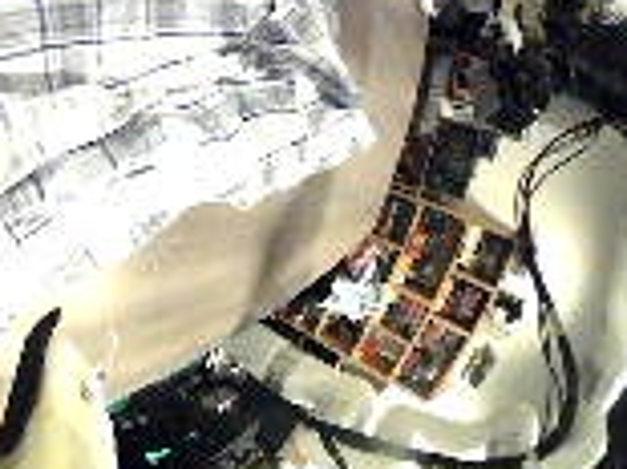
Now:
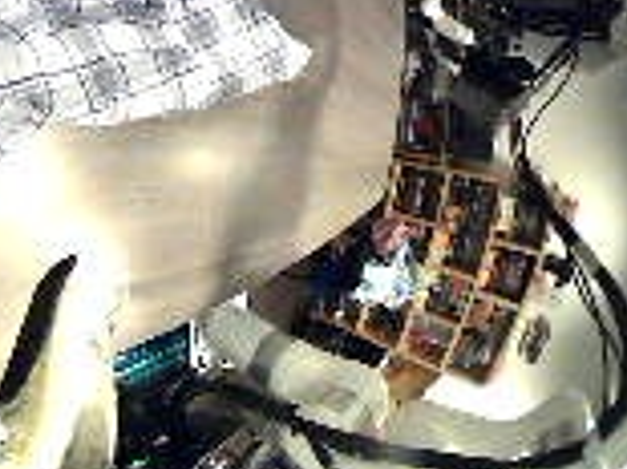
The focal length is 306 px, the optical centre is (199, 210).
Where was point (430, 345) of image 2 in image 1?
[381, 357]
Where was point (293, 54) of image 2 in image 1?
[364, 140]
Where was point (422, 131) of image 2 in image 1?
[402, 161]
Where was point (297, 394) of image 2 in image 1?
[303, 399]
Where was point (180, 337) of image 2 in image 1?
hidden
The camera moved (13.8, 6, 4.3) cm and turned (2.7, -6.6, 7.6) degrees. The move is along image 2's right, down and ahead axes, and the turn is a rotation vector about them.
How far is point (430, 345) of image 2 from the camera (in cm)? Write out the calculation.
In image 1: (381, 357)
Lens distortion: too large to triangulate
Depth by eye ≈ 200.5 cm
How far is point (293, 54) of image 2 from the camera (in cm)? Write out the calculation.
In image 1: (364, 140)
Lens distortion: too large to triangulate
Depth by eye ≈ 29.0 cm
